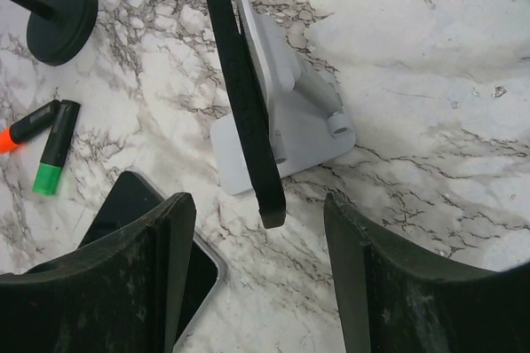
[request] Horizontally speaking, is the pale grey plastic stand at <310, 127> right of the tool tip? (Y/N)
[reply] Y
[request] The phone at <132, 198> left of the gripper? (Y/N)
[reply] Y
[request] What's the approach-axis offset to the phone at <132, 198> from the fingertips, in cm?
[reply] 9.1 cm
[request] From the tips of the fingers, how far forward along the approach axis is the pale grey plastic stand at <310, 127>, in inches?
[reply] 4.0 in
